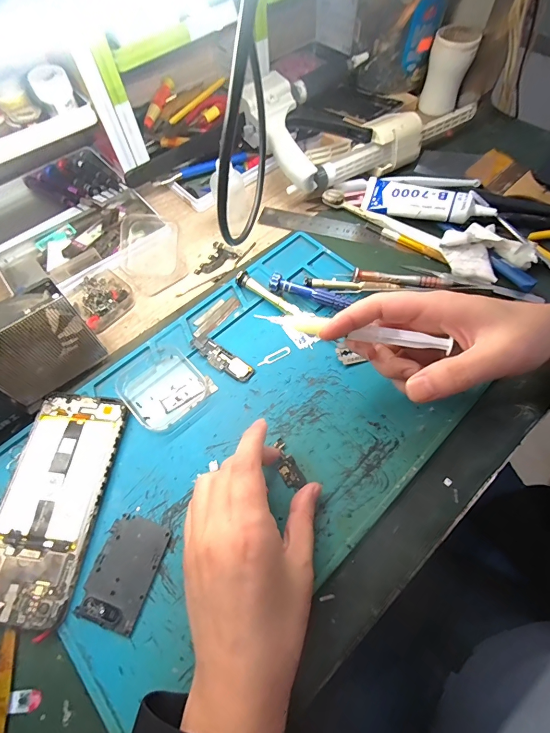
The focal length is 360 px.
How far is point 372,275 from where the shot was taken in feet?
1.147

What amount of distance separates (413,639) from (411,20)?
28.33 inches

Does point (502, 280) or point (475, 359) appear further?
point (502, 280)

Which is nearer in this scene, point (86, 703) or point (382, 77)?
point (86, 703)

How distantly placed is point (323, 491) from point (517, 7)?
0.527 m

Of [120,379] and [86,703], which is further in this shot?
[120,379]

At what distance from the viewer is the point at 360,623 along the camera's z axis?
0.772 ft

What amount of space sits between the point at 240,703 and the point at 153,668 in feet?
0.259

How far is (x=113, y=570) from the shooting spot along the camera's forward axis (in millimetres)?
249

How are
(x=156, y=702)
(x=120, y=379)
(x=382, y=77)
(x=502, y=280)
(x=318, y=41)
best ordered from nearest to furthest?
1. (x=156, y=702)
2. (x=120, y=379)
3. (x=502, y=280)
4. (x=382, y=77)
5. (x=318, y=41)

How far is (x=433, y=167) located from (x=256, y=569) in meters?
0.479

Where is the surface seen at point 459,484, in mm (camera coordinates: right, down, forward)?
(140, 90, 271)

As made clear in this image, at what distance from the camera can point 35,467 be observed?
273 mm

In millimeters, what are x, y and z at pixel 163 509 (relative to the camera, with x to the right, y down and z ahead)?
(-84, 108, 269)

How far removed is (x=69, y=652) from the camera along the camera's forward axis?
0.230 metres

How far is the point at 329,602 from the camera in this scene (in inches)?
9.51

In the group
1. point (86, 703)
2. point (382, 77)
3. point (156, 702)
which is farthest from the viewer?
point (382, 77)

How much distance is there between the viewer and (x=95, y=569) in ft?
0.818

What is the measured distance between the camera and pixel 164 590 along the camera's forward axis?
24.4 cm

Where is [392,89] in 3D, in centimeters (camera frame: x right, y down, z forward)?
(15.9, -37.7, 48.5)

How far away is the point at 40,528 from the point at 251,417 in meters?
0.172

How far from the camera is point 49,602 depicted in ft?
0.773

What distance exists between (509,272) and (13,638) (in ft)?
1.640
